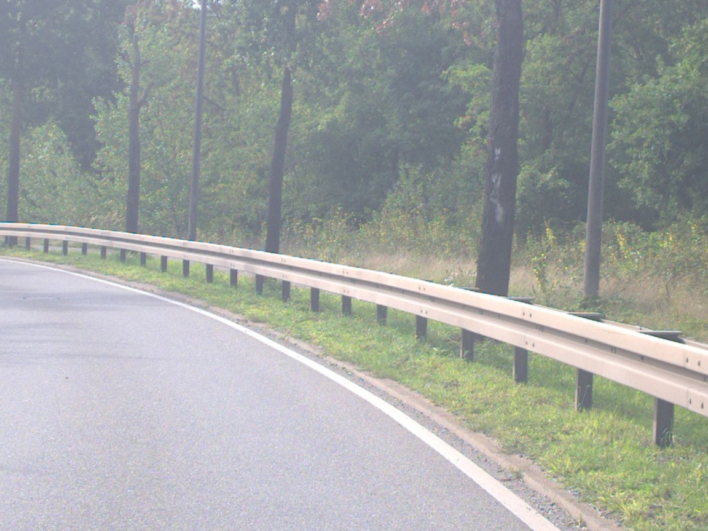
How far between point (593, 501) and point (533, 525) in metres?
0.42

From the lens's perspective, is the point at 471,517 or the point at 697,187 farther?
the point at 697,187

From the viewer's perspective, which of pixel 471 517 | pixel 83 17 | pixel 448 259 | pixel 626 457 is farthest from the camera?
pixel 83 17

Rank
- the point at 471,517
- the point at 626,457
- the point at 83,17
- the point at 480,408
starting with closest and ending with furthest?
the point at 471,517 < the point at 626,457 < the point at 480,408 < the point at 83,17

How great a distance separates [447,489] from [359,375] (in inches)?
279

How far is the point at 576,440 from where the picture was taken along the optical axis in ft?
40.9

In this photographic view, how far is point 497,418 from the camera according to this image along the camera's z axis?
13992mm

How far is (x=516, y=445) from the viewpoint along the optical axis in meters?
12.4

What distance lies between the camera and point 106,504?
1078 cm

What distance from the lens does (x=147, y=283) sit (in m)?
35.8

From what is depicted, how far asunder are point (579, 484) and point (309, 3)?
67.1 ft

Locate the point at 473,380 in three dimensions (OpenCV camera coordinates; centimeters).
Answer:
(94, 90, 1668)

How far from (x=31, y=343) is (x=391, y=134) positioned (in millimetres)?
38630

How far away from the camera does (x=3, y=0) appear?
171 feet

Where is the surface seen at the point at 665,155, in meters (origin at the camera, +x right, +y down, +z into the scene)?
(6.83, -2.41, 46.21)

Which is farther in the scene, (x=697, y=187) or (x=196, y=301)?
(x=697, y=187)

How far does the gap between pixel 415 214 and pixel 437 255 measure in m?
13.0

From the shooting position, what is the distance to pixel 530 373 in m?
17.0

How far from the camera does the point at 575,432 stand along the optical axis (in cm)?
1288

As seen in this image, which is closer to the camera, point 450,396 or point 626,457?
point 626,457

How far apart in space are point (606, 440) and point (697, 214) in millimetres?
34370

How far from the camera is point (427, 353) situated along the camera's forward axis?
18867 mm

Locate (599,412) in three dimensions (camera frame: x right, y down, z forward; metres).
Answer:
(1.61, 0.95, 13.79)
